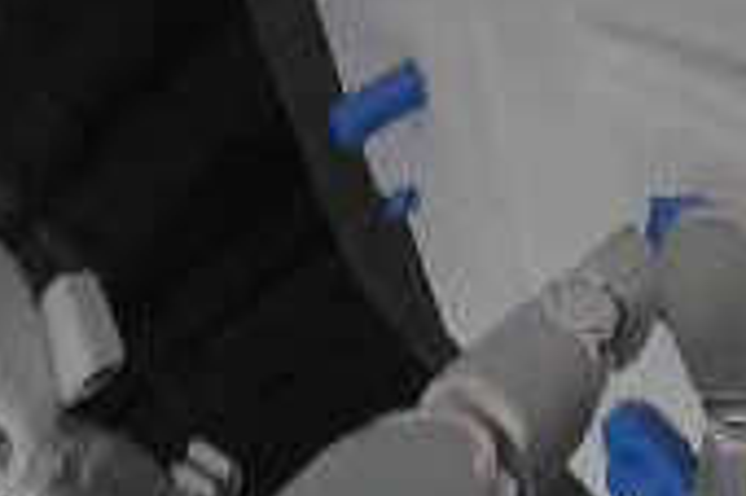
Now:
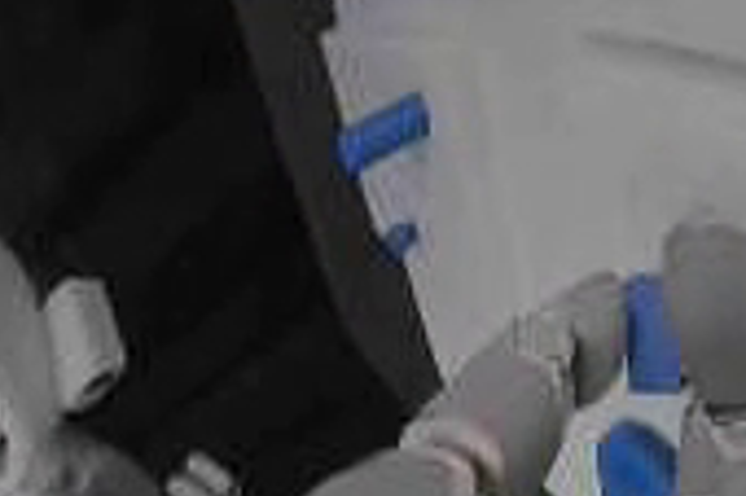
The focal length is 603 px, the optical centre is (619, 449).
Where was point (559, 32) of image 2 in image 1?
[560, 10]
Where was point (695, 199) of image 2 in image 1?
[699, 193]
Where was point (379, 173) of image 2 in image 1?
[380, 140]
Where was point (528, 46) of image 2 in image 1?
[528, 21]
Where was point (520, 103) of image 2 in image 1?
[519, 78]
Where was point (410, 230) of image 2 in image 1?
[411, 191]
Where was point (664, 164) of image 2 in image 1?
[671, 160]
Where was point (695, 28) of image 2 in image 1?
[705, 24]
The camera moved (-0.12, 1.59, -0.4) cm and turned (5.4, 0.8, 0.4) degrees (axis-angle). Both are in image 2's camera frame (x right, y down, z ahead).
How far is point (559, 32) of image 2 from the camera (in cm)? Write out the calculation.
In image 1: (560, 10)
Lens distortion: too large to triangulate
Estimated depth ≈ 15.9 cm
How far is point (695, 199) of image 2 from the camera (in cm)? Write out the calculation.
In image 1: (699, 193)
Lens distortion: too large to triangulate
Estimated depth ≈ 14.3 cm
